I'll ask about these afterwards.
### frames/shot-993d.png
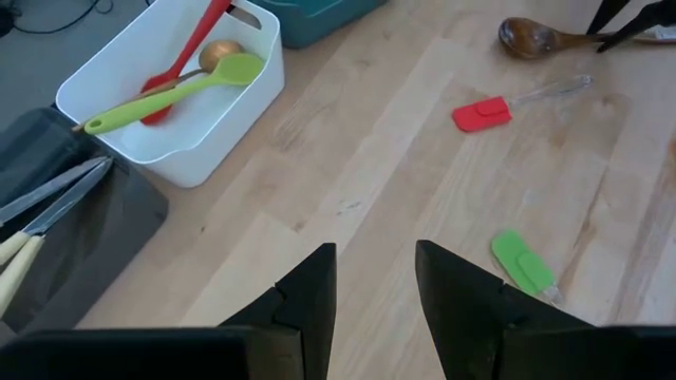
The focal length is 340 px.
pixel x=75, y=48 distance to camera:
153.6 cm
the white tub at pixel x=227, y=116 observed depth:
33.9 cm
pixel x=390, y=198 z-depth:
35.4 cm
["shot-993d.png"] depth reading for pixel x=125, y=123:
30.6 cm
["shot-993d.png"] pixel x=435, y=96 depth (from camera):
39.7 cm
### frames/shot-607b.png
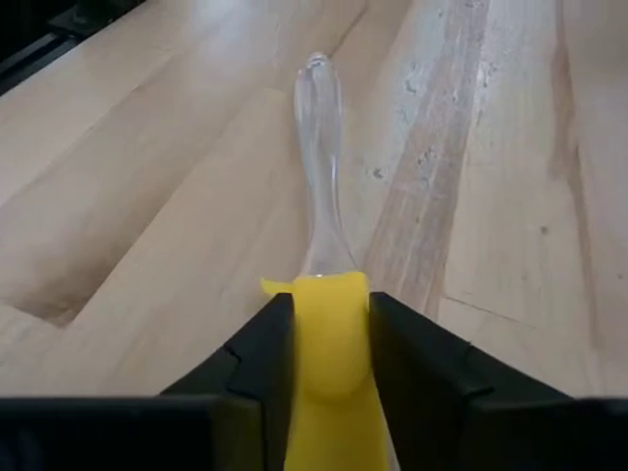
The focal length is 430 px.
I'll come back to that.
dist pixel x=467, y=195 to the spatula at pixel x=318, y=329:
7.4 cm
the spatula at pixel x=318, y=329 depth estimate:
9.7 cm
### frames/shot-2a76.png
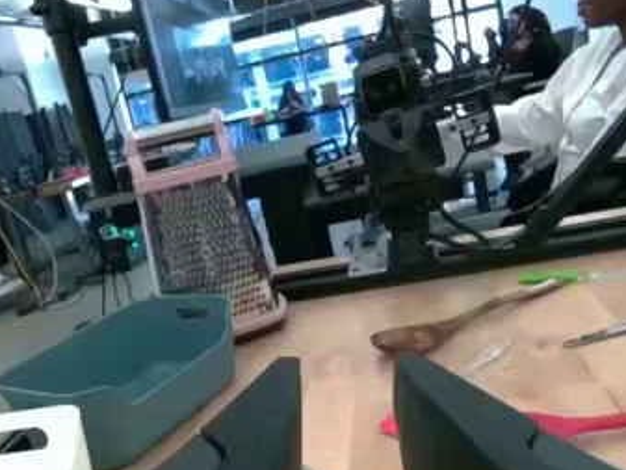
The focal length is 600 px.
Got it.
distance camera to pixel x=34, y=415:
43.0 cm
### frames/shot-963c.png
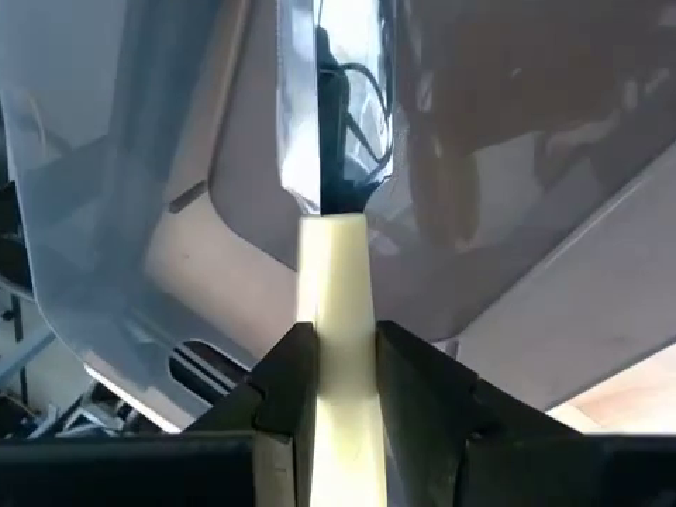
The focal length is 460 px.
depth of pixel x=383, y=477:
10.3 cm
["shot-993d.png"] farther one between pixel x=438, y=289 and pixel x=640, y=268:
Pixel x=640, y=268
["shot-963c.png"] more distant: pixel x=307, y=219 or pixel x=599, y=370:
Pixel x=599, y=370
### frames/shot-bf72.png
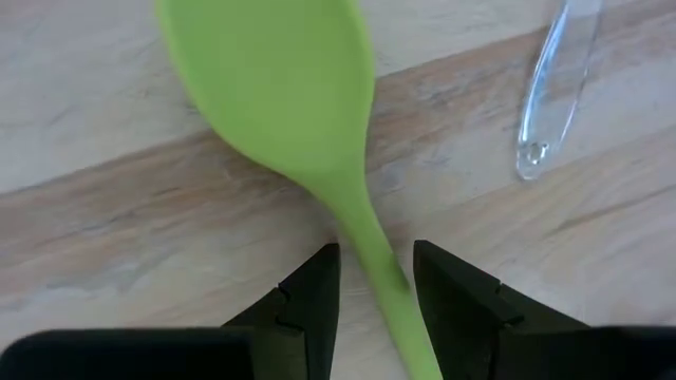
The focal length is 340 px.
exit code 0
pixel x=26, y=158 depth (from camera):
8.6 cm
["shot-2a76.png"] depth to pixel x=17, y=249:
454.8 cm
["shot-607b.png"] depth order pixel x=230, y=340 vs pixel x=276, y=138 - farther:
Pixel x=276, y=138
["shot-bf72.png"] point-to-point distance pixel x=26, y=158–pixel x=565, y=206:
16.4 cm
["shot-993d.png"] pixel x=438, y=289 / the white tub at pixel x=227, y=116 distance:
30.5 cm
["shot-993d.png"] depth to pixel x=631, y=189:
34.8 cm
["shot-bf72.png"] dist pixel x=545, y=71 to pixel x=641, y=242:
8.2 cm
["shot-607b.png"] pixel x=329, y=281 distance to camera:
10.4 cm
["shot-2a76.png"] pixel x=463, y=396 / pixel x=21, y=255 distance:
503.9 cm
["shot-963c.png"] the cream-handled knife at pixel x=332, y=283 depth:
9.8 cm
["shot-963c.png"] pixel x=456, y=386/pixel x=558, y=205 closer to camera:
Pixel x=456, y=386
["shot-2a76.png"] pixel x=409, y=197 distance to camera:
72.8 cm
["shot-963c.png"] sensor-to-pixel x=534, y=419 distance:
6.4 cm
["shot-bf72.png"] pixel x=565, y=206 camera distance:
12.0 cm
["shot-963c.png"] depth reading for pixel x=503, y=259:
15.9 cm
